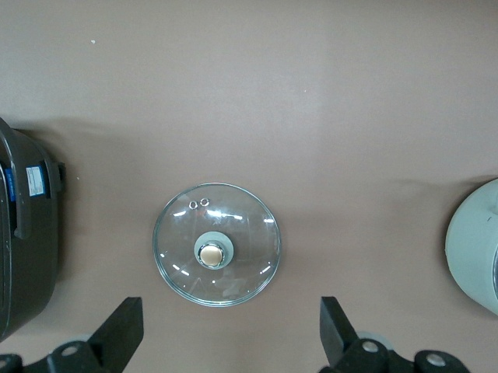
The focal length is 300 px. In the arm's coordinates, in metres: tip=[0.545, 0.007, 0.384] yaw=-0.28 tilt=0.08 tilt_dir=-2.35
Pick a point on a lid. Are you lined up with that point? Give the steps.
Lid: at (215, 245)
Where the gripper would land: (253, 189)
Error right in the picture: about -0.064 m
Error up in the picture: about -0.084 m
Picture right, in the arm's axes = (cos(yaw), sin(yaw)) = (cos(-0.28), sin(-0.28)) = (0.961, -0.276)
Picture up, in the arm's axes = (-sin(yaw), cos(yaw)) = (0.276, 0.961)
Move = error right * picture right + error up * picture up = -0.064 * (0.961, -0.276) + (-0.084) * (0.276, 0.961) = (-0.085, -0.063) m
Target = tip + move = (0.545, 0.007) + (-0.085, -0.063) = (0.460, -0.056) m
Distance to move = sqrt((-0.085)^2 + (-0.063)^2) = 0.106 m
Lined up (within 0.02 m)? 0.106 >= 0.02, so no
